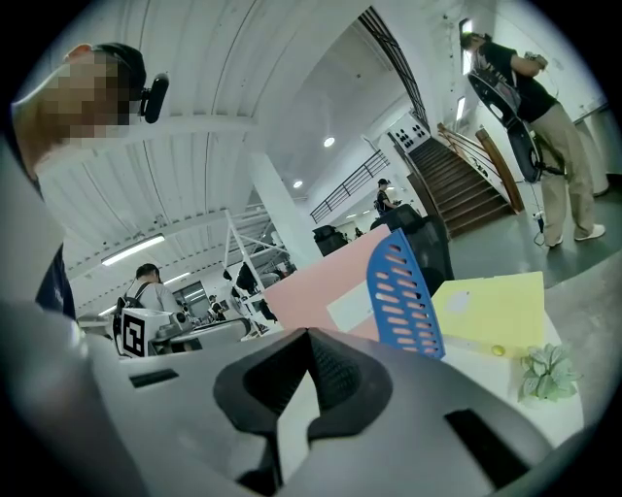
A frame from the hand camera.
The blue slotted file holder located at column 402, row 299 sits 8.5 inches from the camera.
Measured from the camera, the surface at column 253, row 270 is 53.2 inches away.
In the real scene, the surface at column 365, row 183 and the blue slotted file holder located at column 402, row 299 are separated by 249.9 inches, point to point.
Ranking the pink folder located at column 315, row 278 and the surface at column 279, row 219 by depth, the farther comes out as the surface at column 279, row 219.
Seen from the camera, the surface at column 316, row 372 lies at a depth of 3.6 inches.
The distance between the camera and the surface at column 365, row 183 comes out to 215.8 inches.
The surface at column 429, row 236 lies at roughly 26.8 inches from the camera.
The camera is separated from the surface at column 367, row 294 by 8.3 inches.
